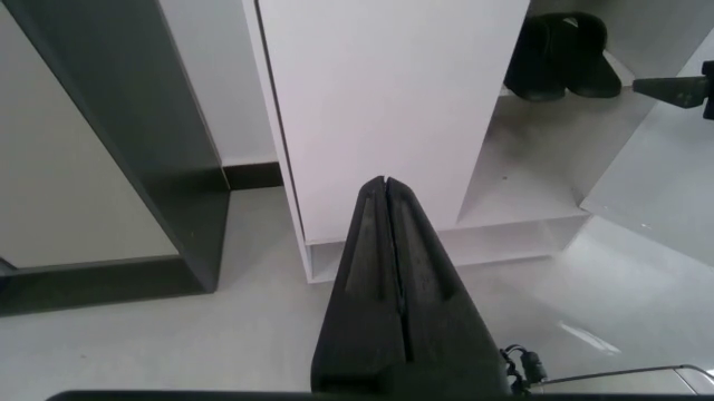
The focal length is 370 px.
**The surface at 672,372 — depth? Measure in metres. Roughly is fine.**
0.57

